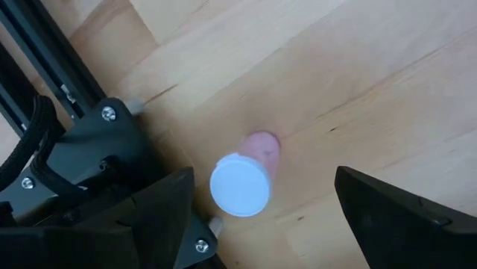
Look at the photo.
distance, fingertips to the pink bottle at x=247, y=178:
12 millimeters
